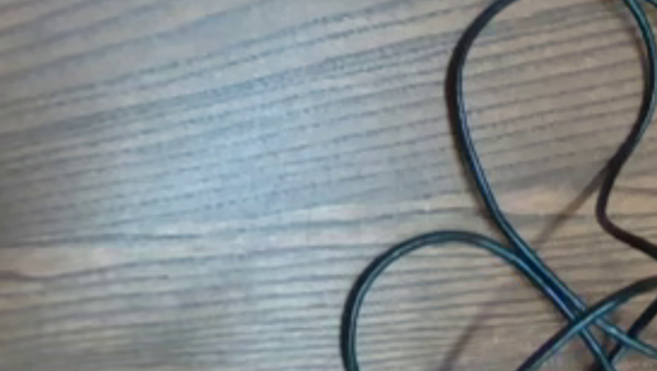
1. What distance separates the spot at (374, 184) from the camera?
approx. 328 mm
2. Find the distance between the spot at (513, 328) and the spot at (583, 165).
approx. 82 mm
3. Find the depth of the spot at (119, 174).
approx. 299 mm
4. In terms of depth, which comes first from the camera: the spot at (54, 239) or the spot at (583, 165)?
the spot at (54, 239)
